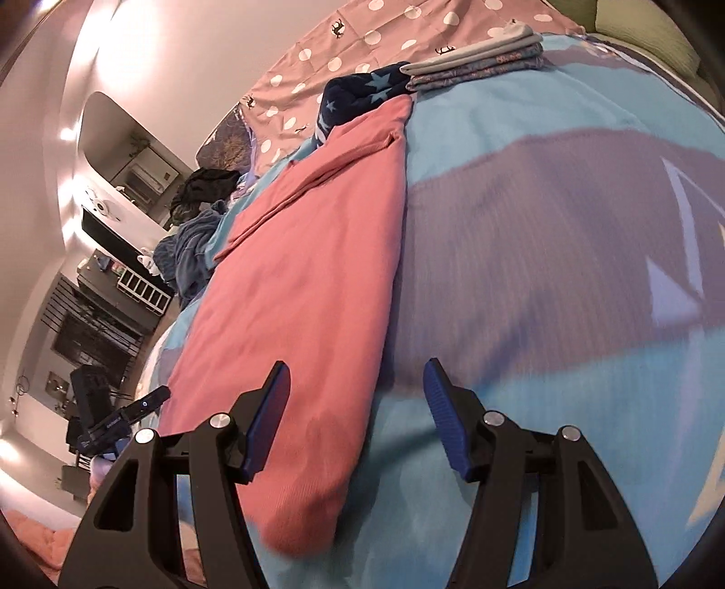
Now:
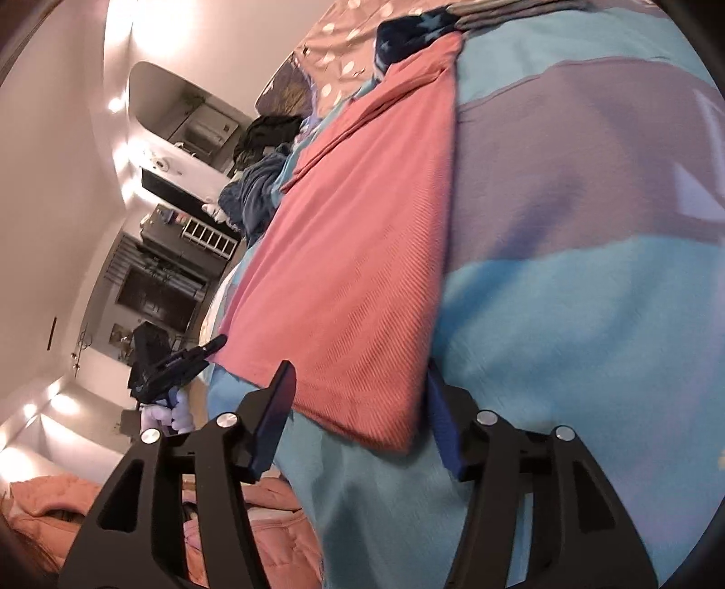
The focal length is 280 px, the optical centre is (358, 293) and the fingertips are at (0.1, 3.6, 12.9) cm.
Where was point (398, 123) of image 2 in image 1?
[341, 200]
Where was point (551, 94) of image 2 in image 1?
[512, 178]
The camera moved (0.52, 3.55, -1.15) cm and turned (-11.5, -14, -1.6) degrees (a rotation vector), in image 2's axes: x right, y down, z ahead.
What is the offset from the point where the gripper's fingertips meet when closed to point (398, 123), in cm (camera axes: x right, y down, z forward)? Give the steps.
Same point in image 1: (341, 200)
Lens distortion: too large to triangulate
Estimated depth: about 24.7 cm
Right of the camera: about 4.1 cm
Down from the camera: about -17.5 cm
Offset = (right, down, depth) - fingertips = (4.1, -17.5, 24.7) - (0.1, 3.6, 12.9) = (4.0, -21.1, 11.8) cm
Between the fingers? no
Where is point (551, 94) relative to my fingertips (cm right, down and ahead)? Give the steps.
Same point in image 1: (512, 178)
Lens distortion: too large to triangulate
Estimated depth: about 11.4 cm
Right of the camera: about 12.8 cm
Down from the camera: about -13.2 cm
Offset = (right, down, depth) - fingertips = (12.8, -13.2, 11.4) - (0.1, 3.6, 12.9) = (12.7, -16.8, -1.5) cm
Between the fingers? no
